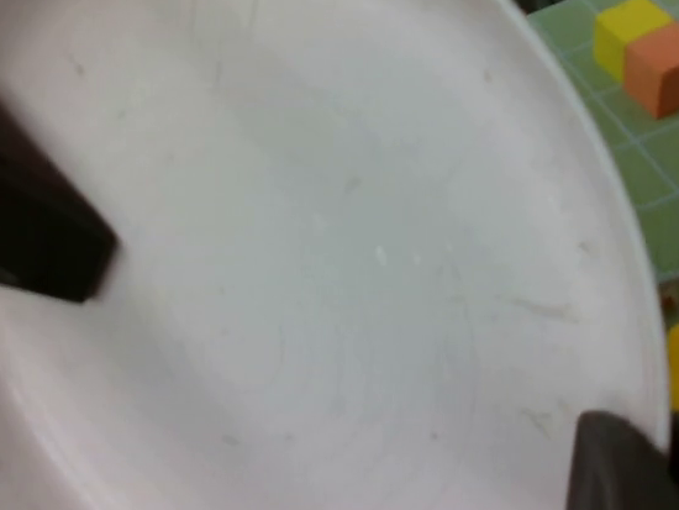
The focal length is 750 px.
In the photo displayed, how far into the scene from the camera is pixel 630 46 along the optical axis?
0.464 meters

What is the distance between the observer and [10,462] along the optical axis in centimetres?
18.5

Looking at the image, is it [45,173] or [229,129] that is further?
[45,173]

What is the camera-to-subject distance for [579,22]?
53.2 centimetres

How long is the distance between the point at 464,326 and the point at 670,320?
11.43 inches

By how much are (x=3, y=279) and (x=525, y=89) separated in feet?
0.404

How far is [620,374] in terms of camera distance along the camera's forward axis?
0.357 ft

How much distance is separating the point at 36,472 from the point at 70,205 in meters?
0.069

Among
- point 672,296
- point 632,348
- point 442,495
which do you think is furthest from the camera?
point 672,296

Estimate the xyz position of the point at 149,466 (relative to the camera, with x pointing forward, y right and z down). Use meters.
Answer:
(0.178, -0.045, 0.050)

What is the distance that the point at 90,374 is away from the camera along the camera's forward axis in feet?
0.591

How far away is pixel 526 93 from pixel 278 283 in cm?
6.6

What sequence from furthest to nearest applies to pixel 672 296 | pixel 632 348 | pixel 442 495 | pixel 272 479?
pixel 672 296 → pixel 272 479 → pixel 442 495 → pixel 632 348

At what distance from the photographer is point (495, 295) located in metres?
0.122

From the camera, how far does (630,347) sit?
107mm

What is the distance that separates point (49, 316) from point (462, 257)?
0.106 m

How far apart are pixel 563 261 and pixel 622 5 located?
0.427 m

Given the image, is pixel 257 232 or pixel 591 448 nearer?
pixel 591 448

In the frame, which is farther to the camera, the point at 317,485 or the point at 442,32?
the point at 317,485

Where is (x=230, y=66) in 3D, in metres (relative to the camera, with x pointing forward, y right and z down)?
(0.140, -0.020, -0.035)

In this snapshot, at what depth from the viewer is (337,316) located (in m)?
0.145

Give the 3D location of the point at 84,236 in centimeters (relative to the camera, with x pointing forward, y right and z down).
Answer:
(16.5, -5.6, -0.4)

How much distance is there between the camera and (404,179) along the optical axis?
0.128 metres
